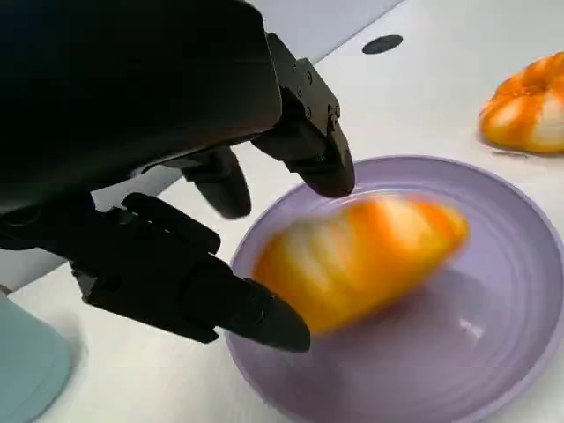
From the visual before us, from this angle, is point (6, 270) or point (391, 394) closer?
point (391, 394)

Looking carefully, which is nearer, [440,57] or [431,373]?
[431,373]

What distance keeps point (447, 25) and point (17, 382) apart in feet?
1.914

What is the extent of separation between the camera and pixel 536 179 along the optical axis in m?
0.239

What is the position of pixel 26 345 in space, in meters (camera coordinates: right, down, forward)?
(-0.184, 0.094, 0.243)

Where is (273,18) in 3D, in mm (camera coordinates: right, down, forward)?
(-18, -274, 484)

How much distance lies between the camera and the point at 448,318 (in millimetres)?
191

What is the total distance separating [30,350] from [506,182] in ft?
1.120

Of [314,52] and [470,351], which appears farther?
[314,52]

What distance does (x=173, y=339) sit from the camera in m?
0.259

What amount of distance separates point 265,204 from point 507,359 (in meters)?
0.224

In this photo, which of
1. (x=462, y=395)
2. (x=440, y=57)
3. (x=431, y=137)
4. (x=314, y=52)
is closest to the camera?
(x=462, y=395)

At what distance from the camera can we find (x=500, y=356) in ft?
0.540

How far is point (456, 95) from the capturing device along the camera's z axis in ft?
1.119

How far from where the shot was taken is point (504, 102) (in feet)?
0.865

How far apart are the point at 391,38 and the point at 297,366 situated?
47.0 cm

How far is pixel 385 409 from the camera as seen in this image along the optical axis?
6.55 inches

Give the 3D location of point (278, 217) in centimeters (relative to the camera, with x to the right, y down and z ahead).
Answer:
(-0.7, 0.4, 28.2)

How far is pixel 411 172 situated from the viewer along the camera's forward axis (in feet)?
0.869

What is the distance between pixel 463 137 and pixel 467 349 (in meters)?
0.189

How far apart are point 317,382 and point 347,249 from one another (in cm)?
8.4

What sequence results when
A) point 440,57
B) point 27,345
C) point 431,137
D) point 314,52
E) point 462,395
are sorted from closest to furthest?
point 462,395 < point 27,345 < point 431,137 < point 440,57 < point 314,52

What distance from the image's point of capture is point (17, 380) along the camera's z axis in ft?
0.769
